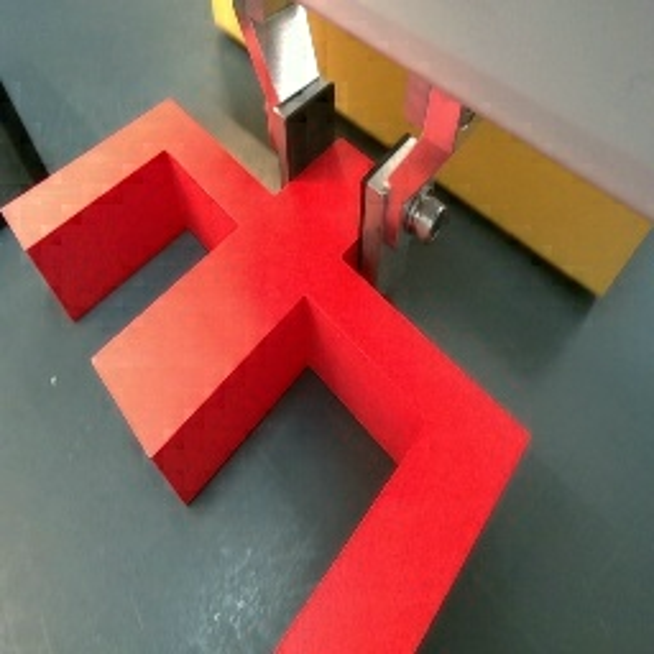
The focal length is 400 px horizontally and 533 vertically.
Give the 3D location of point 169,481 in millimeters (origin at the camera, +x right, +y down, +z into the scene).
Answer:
(-44, 34, 117)

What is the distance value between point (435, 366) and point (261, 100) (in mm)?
151

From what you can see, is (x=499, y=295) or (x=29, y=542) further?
(x=499, y=295)

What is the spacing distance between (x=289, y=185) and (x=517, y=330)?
0.309ft

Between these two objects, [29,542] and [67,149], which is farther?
[67,149]

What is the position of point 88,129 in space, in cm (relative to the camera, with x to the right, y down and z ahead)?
(-11.7, -7.5, 20.0)

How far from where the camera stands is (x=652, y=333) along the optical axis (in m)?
0.147

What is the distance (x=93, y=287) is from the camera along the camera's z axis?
156mm

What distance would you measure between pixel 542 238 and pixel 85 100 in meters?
0.228

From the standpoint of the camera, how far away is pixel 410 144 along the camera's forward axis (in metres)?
0.127

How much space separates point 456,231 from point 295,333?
81mm

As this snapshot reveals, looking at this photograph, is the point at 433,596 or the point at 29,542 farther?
the point at 29,542

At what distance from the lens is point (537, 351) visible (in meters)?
0.144

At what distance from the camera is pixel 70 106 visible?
0.209m

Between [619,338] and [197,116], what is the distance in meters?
0.202

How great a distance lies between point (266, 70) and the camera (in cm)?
13.5

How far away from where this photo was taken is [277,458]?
0.414 feet

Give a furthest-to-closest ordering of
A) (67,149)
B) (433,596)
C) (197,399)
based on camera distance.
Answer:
(67,149) → (197,399) → (433,596)

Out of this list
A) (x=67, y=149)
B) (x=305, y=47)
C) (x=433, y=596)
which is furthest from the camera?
(x=67, y=149)

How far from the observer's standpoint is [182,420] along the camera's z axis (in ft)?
0.361

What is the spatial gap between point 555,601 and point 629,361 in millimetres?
74

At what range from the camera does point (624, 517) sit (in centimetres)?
11.9

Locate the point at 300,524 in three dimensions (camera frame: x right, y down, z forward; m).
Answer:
(-0.006, 0.044, 0.117)
